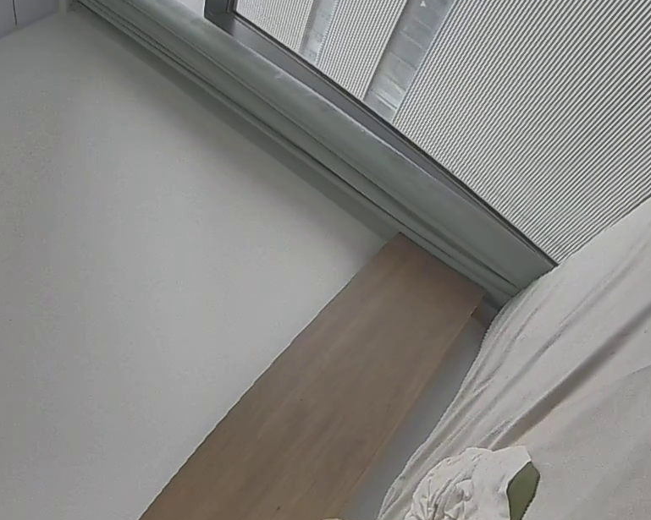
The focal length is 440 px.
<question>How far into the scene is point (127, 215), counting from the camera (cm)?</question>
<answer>It's 149.2cm away.</answer>
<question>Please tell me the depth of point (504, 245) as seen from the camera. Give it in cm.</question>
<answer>It's roughly 134.4cm from the lens.</answer>
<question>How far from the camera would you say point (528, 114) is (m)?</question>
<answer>Roughly 1.177m from the viewpoint.</answer>
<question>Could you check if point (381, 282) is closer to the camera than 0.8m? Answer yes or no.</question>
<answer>no</answer>
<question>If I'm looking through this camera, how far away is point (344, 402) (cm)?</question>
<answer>Point (344, 402) sits about 120.4cm away.</answer>
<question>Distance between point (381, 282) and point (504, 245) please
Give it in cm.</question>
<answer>I'd say 42.7cm.</answer>
